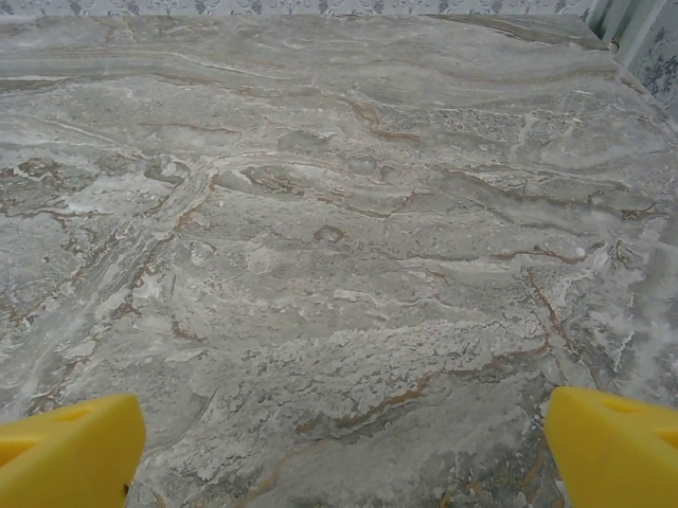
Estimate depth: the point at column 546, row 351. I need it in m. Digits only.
0.170
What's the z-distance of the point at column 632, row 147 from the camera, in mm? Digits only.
256
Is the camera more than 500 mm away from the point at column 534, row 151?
no
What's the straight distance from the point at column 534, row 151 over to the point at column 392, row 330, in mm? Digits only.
156
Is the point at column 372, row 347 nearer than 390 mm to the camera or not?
yes
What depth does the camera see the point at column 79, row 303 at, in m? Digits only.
0.181
